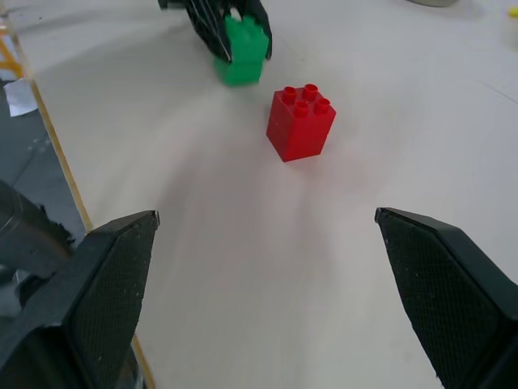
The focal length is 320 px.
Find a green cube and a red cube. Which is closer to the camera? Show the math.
Green cube: pixel (248, 40), depth ~ 24.4 cm
Red cube: pixel (303, 115), depth ~ 20.2 cm
Compare the depths: 20.2 < 24.4
Closer to the camera: red cube
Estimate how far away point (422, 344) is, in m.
0.077
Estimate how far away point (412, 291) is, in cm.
8.2
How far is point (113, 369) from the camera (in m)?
0.068
